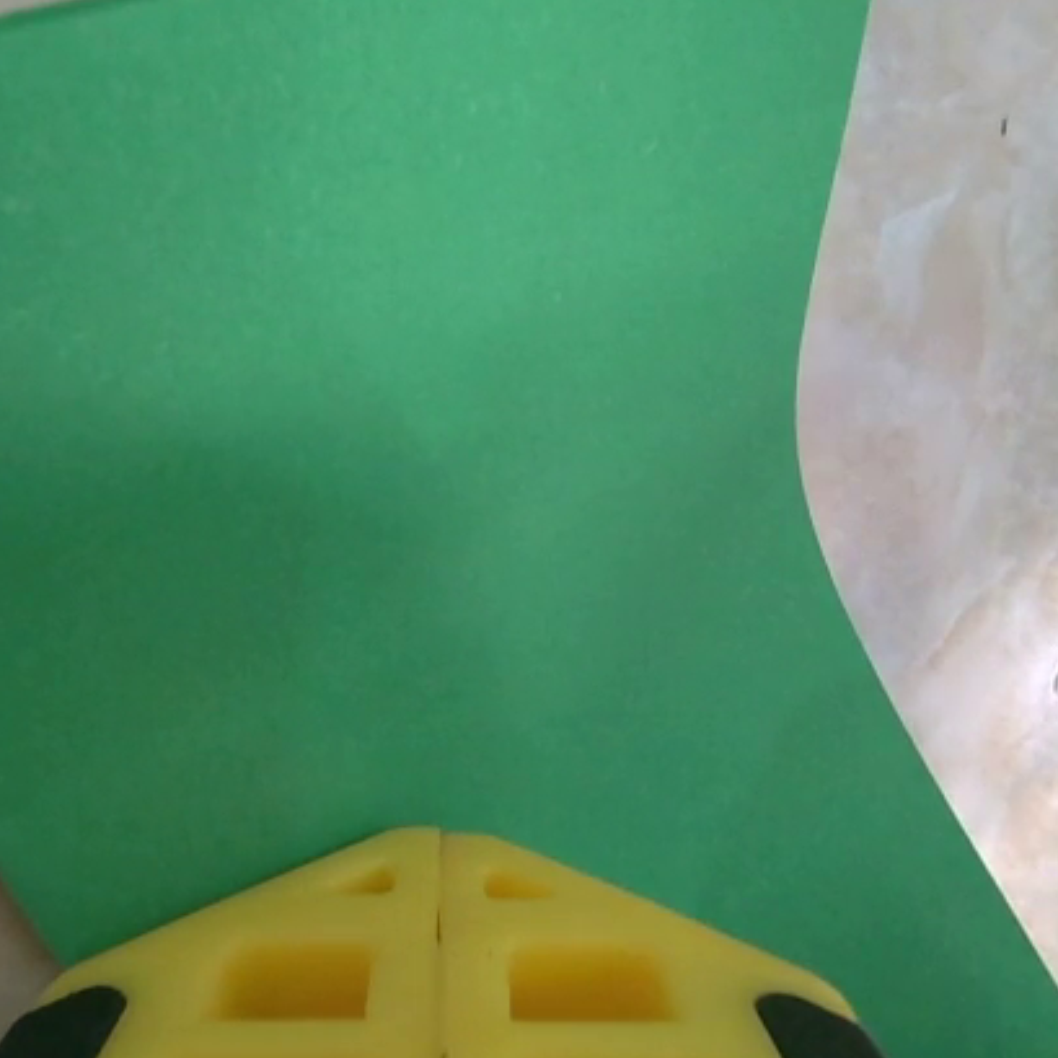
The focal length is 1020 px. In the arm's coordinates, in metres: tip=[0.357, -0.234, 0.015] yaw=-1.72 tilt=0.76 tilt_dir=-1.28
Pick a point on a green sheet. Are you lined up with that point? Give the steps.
Green sheet: pixel (278, 350)
Going straight down, the gripper lands at: (422, 874)
Gap right in the picture ≈ -0.015 m
Gap up in the picture ≈ 0.049 m
Picture right, in the arm's axes = (cos(yaw), sin(yaw)) = (cos(-1.72), sin(-1.72)) = (-0.149, -0.989)
Picture up, in the arm's axes = (-sin(yaw), cos(yaw)) = (0.989, -0.149)
Move = gap right · picture right + gap up · picture up = -0.015 · (-0.149, -0.989) + 0.049 · (0.989, -0.149) = (0.051, 0.008) m
Goal = tip + move = (0.357, -0.234) + (0.051, 0.008) = (0.408, -0.226) m
Distance to move = √(0.051² + 0.008²) = 0.052 m
Lined up (within 0.02 m)? 0.052 ≥ 0.02, so no
